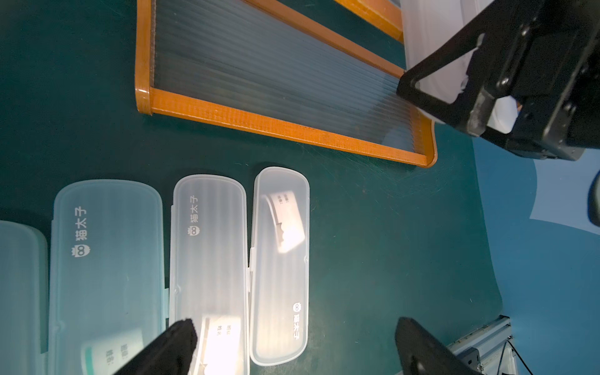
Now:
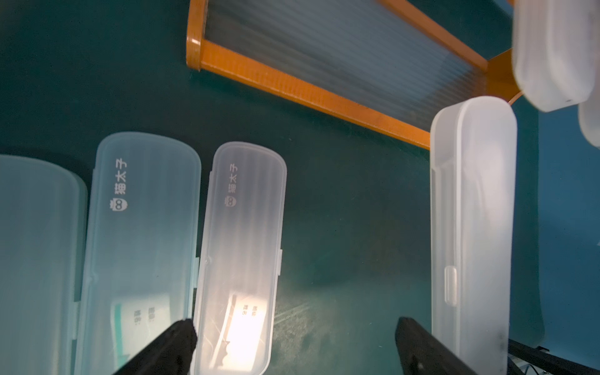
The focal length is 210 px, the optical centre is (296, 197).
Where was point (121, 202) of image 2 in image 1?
[83, 247]
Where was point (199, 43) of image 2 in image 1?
[147, 92]
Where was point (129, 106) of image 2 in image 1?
[85, 156]
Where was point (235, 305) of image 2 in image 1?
[208, 328]
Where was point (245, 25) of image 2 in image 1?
[192, 70]
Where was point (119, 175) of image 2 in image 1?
[79, 223]
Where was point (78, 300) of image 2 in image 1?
[45, 351]
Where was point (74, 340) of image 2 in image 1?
out of view
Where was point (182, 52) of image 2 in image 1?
[132, 101]
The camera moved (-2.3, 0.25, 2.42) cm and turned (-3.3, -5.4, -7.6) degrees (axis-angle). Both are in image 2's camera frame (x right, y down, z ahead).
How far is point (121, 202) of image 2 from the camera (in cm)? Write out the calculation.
In image 1: (83, 247)
Lens distortion: small
Without the rotation = (83, 247) rotated by (3.3, 5.4, 7.6) degrees = (118, 206)
Disparity in y = 206 − 202 = 4 px, too small to triangulate
Depth by eye ≈ 16.1 cm
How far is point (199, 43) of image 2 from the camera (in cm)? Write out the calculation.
In image 1: (147, 92)
Lens distortion: small, but non-square pixels can throw off triangulation
Depth by eye ≈ 16.8 cm
